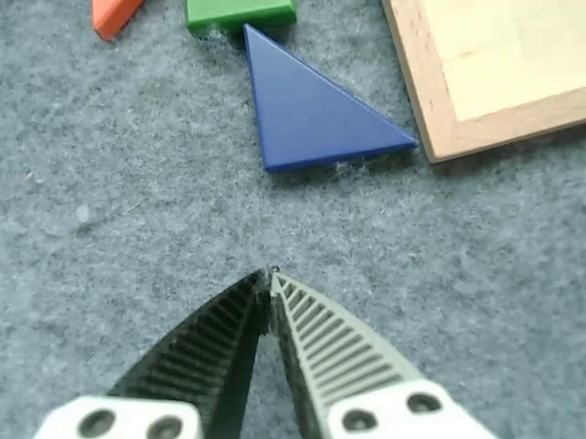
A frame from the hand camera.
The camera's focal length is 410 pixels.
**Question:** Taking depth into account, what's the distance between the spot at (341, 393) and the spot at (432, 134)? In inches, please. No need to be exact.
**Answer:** 3

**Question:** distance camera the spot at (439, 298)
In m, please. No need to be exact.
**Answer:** 0.13

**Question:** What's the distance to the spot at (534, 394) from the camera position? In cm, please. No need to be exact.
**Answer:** 13

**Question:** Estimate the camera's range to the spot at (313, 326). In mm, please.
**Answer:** 100

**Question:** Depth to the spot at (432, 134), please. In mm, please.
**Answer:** 123

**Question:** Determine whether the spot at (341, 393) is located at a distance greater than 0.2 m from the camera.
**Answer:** no

